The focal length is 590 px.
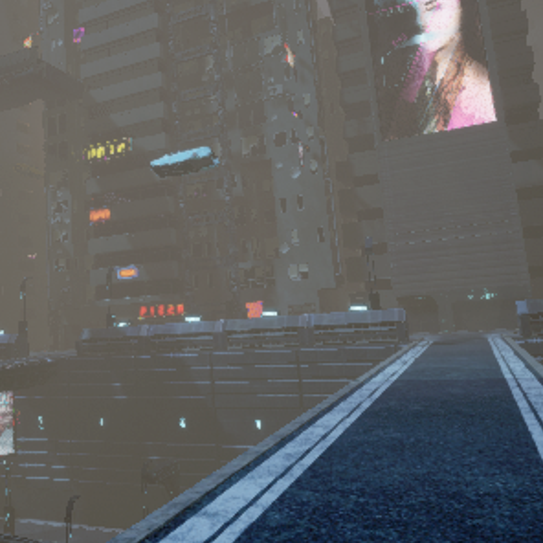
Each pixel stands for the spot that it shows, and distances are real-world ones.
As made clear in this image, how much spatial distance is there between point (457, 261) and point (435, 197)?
16.8 ft

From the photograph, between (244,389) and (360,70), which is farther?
(360,70)

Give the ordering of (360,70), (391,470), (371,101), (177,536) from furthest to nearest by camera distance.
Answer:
(360,70) → (371,101) → (391,470) → (177,536)

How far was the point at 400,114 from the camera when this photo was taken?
6724 centimetres

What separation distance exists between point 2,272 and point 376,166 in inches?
1718

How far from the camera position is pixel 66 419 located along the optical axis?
143 feet

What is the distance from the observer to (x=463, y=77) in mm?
65513

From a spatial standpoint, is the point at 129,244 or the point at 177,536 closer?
the point at 177,536

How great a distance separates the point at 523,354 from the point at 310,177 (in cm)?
3105

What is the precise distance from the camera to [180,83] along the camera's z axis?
56.0m

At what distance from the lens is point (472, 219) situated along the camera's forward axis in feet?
153

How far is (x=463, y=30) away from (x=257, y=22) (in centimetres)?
2403

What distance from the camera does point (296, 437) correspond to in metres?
10.3

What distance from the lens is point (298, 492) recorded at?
7.04 m

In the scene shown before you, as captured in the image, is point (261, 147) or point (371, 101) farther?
point (261, 147)

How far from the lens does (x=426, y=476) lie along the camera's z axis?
760cm

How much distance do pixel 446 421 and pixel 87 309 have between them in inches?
2038

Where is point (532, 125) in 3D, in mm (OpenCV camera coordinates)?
(19768, -11495, 48410)

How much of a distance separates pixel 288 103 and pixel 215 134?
713 centimetres

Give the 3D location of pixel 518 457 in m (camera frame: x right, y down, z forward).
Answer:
(3.09, 2.36, 8.37)

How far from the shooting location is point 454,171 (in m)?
47.0

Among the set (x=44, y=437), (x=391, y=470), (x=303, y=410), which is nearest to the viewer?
(x=391, y=470)

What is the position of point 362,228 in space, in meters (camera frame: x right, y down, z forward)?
(7.43, -3.88, 51.85)
